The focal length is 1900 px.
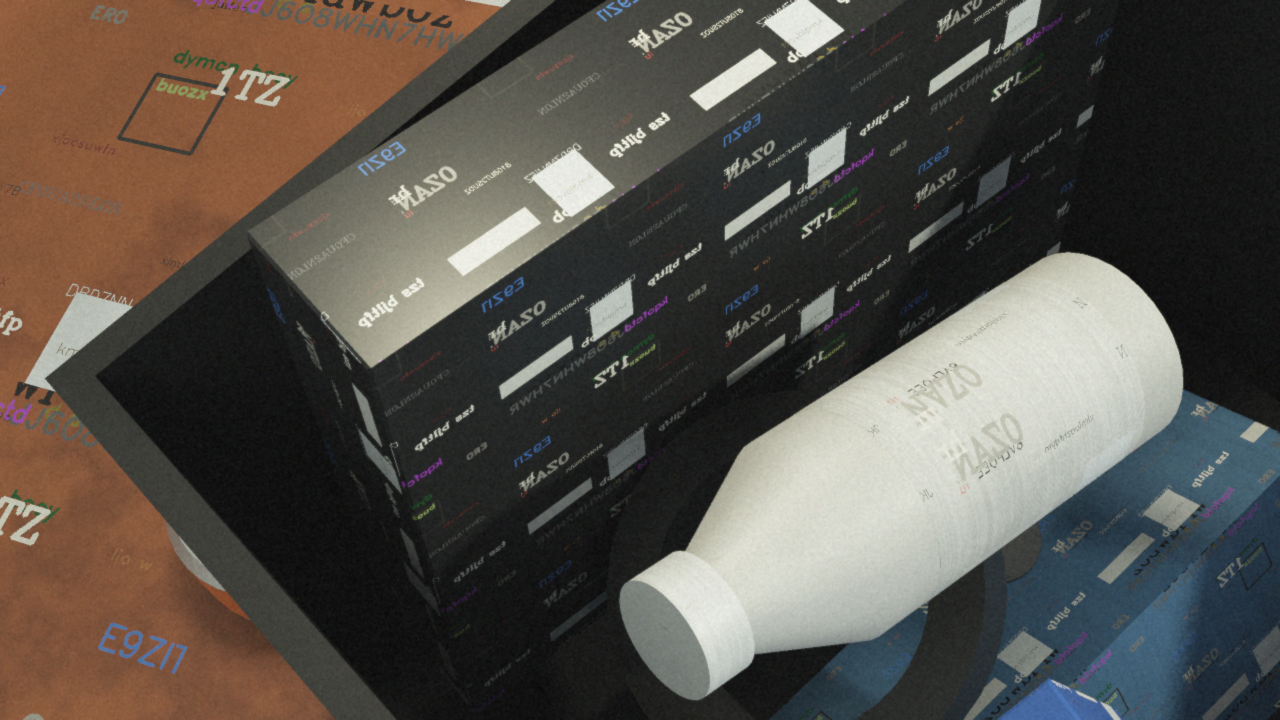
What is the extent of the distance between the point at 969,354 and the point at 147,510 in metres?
0.366

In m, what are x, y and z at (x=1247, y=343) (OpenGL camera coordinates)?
(0.198, 0.005, -0.619)

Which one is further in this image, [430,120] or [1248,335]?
[1248,335]

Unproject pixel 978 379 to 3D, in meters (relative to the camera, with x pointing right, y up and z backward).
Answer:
(0.078, -0.004, -0.438)

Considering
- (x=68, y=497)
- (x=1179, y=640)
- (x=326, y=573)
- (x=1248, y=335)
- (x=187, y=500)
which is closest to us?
(x=187, y=500)

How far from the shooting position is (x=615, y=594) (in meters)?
0.519

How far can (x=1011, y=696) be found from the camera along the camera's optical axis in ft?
1.658

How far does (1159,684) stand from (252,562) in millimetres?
251

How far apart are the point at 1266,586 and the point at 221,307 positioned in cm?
29.5

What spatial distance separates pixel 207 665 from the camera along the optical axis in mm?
661

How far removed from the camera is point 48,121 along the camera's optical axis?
806 millimetres

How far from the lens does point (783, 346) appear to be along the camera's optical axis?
535 millimetres

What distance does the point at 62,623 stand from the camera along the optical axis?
68.1cm

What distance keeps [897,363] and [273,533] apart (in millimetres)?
200

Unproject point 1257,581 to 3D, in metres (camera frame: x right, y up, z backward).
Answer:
(0.171, -0.061, -0.527)

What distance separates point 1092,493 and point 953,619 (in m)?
0.086

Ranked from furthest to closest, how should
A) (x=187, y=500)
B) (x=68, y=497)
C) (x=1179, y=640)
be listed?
1. (x=68, y=497)
2. (x=1179, y=640)
3. (x=187, y=500)

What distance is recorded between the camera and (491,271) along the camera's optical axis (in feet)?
1.355

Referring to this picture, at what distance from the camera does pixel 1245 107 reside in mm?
526

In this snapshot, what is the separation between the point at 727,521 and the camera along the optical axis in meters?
0.419

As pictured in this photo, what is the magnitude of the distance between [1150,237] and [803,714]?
204mm

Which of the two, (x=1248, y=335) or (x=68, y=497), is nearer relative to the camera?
(x=1248, y=335)
